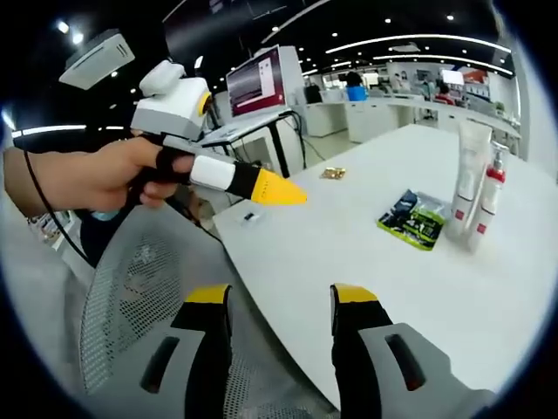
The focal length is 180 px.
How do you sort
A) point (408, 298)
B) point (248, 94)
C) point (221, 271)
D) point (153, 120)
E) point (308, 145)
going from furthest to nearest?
point (308, 145) → point (248, 94) → point (221, 271) → point (408, 298) → point (153, 120)

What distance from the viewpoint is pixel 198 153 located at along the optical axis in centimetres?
13.1

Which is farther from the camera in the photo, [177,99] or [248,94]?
[248,94]

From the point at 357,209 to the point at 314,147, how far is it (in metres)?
3.007

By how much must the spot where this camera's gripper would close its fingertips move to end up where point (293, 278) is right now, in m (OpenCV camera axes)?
(0.007, 0.049, 0.125)

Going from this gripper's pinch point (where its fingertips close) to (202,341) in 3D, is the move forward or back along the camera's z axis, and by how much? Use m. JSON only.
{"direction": "back", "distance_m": 0.076}

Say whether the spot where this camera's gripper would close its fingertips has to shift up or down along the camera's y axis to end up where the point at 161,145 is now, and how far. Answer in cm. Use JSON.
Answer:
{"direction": "up", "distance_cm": 10.9}

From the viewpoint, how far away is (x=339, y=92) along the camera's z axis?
274.9 centimetres

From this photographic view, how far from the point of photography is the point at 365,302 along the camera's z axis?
79mm

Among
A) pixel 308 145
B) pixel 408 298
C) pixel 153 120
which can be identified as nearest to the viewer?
pixel 153 120

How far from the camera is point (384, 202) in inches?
13.35

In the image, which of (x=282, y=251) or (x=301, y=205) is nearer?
(x=282, y=251)

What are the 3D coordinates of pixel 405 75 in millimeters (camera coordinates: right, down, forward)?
(3592, -3757, 3345)

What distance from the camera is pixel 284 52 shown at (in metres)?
3.394

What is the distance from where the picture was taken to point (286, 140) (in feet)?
6.595

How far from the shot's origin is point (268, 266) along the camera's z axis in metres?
0.283

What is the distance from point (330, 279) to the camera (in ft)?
0.773

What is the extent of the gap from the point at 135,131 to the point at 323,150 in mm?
2997

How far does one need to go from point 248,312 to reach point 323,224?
0.202m

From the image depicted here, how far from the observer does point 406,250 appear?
232mm

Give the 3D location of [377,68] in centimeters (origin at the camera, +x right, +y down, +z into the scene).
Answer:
(294.1, -416.9, 382.6)

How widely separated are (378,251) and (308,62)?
18.823 feet

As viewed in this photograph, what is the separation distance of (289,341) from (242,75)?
82.0 centimetres

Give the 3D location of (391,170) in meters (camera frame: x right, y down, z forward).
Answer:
(0.306, -0.099, 0.441)

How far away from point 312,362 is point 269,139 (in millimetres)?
1984

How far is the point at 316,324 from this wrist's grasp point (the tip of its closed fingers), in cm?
10.8
